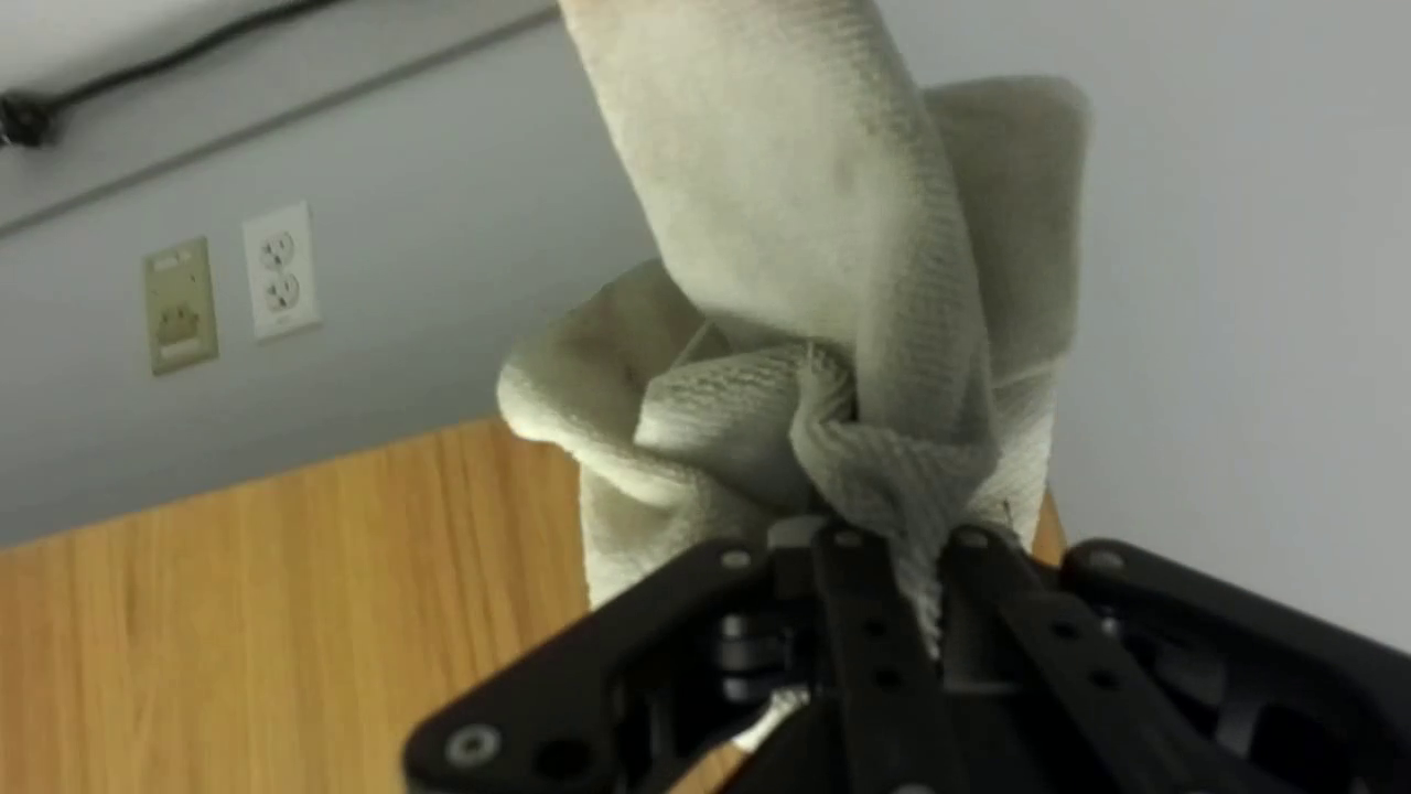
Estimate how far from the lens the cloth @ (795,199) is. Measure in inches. About 5.9 inches from the camera.
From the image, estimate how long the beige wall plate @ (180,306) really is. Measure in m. 0.118 metres.
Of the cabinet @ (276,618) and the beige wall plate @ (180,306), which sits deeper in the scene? That would be the beige wall plate.
